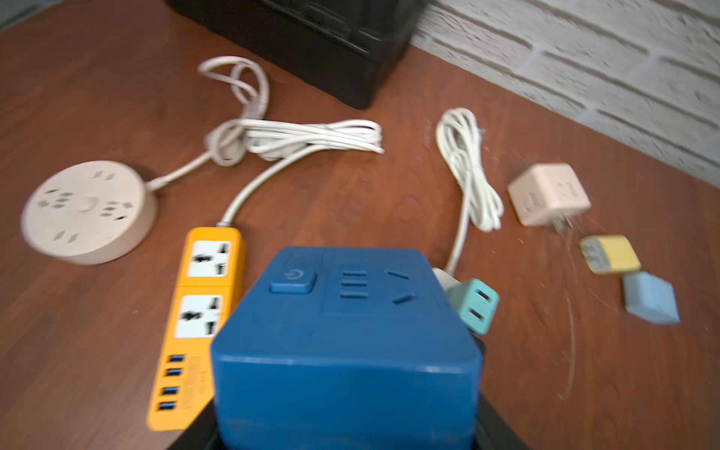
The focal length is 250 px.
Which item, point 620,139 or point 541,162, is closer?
point 541,162

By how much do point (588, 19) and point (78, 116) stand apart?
2.349 feet

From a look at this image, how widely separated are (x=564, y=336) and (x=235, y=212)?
41.7cm

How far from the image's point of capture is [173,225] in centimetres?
28.2

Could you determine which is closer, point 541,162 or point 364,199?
point 364,199

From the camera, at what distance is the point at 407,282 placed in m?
0.082

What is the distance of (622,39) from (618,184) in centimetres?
20.7

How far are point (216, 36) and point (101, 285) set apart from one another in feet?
1.229

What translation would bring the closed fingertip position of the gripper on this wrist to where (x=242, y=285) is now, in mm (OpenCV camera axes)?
(-114, 13, 172)

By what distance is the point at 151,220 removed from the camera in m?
0.272

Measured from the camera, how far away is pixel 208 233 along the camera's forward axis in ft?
0.841

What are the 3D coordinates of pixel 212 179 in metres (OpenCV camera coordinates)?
(-0.167, -0.049, 0.310)

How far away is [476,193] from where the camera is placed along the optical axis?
332 mm

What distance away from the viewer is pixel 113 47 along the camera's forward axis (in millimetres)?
365

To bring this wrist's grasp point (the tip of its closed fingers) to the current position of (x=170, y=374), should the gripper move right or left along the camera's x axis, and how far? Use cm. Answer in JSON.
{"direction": "left", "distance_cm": 14.7}

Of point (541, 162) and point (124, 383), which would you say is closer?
point (124, 383)

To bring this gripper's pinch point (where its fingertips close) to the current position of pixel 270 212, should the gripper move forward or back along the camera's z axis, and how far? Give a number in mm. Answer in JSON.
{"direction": "forward", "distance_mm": 211}

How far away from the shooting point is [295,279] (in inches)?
3.07

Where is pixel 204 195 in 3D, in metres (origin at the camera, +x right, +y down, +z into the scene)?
(-0.172, -0.029, 0.300)

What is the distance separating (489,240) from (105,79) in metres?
0.558

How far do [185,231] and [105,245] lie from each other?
6.5 centimetres

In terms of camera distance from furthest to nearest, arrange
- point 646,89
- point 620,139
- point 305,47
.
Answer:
point 620,139 → point 646,89 → point 305,47

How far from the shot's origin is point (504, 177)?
1.280 ft

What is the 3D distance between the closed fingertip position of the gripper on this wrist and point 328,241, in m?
0.212

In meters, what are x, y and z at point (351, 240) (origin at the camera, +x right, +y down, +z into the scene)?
(0.003, 0.021, 0.308)

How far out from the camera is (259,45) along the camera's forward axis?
15.26 inches

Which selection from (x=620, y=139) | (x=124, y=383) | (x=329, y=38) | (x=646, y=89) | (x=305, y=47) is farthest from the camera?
(x=620, y=139)
